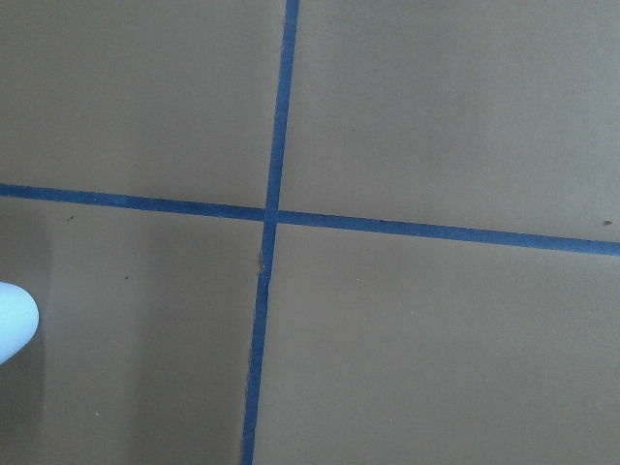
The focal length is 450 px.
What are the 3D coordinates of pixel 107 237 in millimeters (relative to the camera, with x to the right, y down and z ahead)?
(-162, 5, 355)

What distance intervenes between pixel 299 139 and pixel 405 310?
0.16 meters

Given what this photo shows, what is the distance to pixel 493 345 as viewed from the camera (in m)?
0.35

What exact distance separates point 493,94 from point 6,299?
40.0 centimetres

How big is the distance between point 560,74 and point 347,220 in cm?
20.0

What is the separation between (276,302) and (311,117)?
148 millimetres

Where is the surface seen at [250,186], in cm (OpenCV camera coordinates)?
(-4.8, -3.5, 35.2)

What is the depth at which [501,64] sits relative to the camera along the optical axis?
0.35 metres

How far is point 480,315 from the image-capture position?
0.35 meters

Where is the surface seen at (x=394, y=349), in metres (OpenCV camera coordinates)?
(0.065, 0.092, 0.350)

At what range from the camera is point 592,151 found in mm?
346

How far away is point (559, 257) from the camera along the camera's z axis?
34.7 centimetres

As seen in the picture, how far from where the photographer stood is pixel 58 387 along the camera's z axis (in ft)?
1.17

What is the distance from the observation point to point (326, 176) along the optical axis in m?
0.35

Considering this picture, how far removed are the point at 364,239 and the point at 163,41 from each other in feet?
0.73

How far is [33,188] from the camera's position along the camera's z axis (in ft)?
1.17

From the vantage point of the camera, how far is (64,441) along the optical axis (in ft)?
1.17

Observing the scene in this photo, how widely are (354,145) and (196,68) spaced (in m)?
0.14
